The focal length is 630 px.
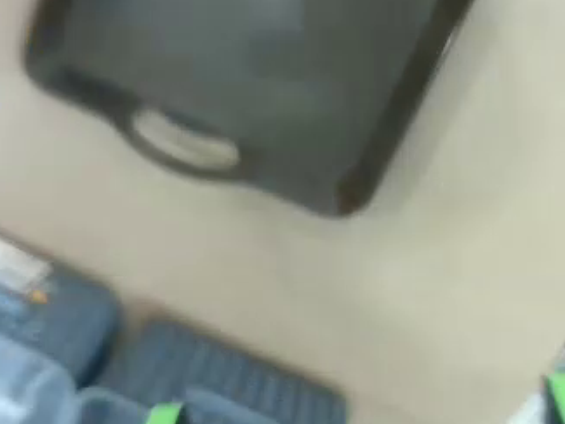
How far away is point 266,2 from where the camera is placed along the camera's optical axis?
431 millimetres

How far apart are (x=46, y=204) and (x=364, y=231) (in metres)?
0.274

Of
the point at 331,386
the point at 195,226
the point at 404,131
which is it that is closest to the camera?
the point at 404,131

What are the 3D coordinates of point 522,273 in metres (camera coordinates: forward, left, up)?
(0.484, -0.193, -0.049)

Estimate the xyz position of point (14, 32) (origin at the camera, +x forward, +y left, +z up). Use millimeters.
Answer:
(471, 219, 147)

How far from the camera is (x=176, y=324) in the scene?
548 millimetres

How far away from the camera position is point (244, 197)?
1.628ft

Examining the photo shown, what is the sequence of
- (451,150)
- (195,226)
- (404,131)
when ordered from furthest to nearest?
(195,226)
(451,150)
(404,131)

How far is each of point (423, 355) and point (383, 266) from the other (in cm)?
9.3

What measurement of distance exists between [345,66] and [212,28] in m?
0.099

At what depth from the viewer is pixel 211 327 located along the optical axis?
1.800 feet

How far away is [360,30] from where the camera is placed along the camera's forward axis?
429 mm

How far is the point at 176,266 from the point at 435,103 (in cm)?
25.1

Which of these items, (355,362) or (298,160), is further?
(355,362)

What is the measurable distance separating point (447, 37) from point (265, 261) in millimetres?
231

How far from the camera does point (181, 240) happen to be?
1.705 feet

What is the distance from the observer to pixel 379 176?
44.0cm

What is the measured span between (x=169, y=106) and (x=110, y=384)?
0.212 meters

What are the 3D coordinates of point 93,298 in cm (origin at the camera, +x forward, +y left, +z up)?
(52.3, 16.3, -7.3)

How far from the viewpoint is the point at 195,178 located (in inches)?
17.98

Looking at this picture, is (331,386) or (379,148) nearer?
(379,148)

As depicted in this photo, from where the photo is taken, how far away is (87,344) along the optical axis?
0.476 metres

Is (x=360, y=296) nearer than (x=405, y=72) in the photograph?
No
